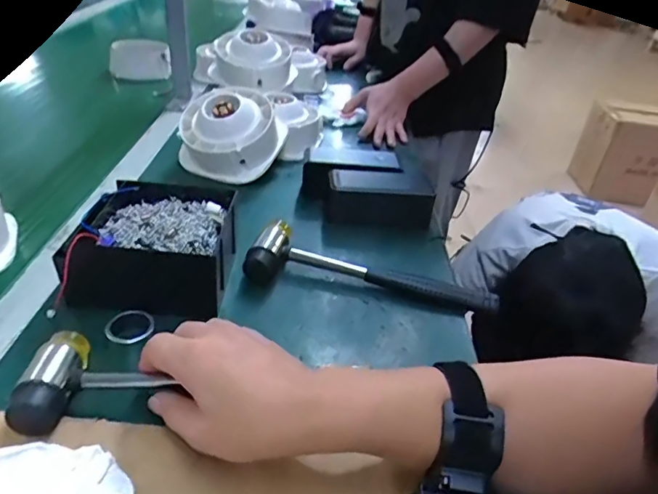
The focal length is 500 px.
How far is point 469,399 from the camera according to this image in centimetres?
30.0

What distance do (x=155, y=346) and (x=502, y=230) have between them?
0.784m

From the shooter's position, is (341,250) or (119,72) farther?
(119,72)

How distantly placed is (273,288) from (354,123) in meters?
0.479

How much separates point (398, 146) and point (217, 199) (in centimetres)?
42.4

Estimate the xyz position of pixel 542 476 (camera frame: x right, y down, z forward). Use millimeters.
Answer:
(133, 143, 311)

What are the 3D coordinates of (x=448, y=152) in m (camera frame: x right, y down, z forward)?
(0.243, -0.191, 1.014)

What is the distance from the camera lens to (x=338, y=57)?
119.8cm

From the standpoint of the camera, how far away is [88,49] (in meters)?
1.883

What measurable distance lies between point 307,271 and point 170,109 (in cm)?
52.3

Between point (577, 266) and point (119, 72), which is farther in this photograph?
point (119, 72)

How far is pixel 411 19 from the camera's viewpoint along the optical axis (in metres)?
1.023

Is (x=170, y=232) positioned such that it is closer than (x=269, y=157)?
Yes

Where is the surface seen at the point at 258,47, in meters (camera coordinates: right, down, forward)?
(-0.120, -0.340, 0.852)

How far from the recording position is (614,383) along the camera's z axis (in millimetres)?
306

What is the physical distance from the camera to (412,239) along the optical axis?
0.599 metres

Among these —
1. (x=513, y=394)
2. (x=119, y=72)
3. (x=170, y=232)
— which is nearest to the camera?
(x=513, y=394)

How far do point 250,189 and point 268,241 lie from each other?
19.0cm

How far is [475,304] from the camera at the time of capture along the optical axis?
50.2 centimetres

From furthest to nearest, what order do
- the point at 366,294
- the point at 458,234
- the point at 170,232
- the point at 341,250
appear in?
the point at 458,234, the point at 341,250, the point at 366,294, the point at 170,232

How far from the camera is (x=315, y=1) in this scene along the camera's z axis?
148.4 cm

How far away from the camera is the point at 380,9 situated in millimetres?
1175
